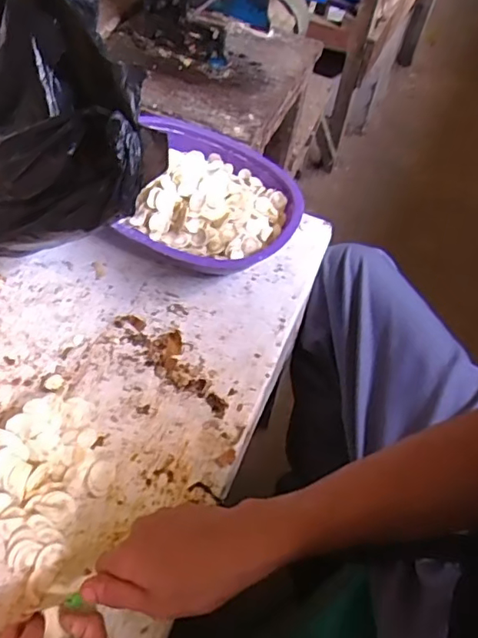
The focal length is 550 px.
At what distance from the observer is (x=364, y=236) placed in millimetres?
1766

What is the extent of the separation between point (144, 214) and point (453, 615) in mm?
485

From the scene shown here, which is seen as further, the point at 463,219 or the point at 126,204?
the point at 463,219

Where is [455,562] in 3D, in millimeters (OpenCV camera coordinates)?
(167, 187, 471)

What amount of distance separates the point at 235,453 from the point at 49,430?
0.18 meters

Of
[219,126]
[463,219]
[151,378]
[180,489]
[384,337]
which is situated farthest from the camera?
[463,219]

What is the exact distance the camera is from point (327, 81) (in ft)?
4.50

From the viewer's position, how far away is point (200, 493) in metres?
0.55

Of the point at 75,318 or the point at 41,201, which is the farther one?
the point at 75,318

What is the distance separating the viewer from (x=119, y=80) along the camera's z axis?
0.52 metres

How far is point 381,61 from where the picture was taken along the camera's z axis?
1523mm

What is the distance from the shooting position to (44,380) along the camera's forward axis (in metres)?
0.58

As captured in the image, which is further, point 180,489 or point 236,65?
point 236,65

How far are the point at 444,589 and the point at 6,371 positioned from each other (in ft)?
1.48

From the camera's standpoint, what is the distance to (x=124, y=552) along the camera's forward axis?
1.420 feet

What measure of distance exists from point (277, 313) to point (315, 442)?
0.656 ft

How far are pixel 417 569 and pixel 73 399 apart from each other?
0.35 metres

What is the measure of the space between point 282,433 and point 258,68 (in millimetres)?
705

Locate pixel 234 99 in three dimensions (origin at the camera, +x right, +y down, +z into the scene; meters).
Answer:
(-0.007, -0.361, 0.865)

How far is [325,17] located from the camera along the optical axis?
127.5 centimetres

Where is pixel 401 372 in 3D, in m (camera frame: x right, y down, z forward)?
(0.179, 0.056, 0.637)

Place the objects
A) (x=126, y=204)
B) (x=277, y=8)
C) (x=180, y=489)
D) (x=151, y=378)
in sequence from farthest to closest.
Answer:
(x=277, y=8), (x=151, y=378), (x=180, y=489), (x=126, y=204)

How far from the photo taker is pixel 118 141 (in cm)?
46.4
